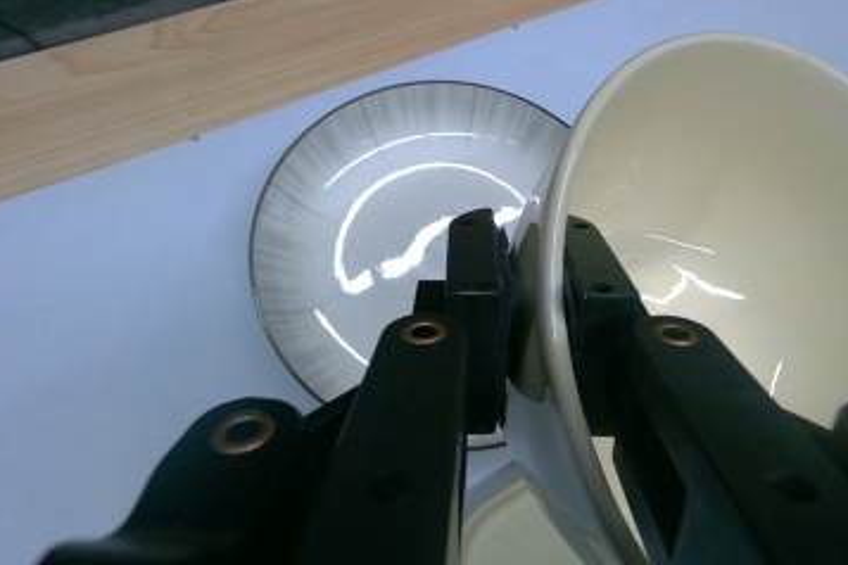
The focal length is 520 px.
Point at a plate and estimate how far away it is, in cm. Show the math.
Location: (435, 150)
Edges: (264, 323), (503, 92)
Apparent span = sqrt((503 - 264)**2 + (323 - 92)**2) = 332 px
True span ~ 16.3 cm
Depth = focal length * true span / apparent span = 520 * 16.3 / 332 = 25.5 cm
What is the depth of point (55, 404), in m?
0.22
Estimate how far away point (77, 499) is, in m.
0.21
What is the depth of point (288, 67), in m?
0.31
